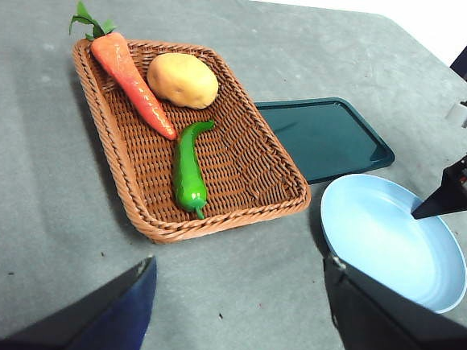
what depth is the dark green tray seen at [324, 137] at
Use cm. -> 57.0 centimeters
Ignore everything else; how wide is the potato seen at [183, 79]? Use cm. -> 6.4 centimeters
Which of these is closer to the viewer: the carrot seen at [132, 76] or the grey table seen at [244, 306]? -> the grey table
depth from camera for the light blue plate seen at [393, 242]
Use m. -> 0.471 meters
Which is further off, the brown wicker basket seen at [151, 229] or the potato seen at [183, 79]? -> the potato
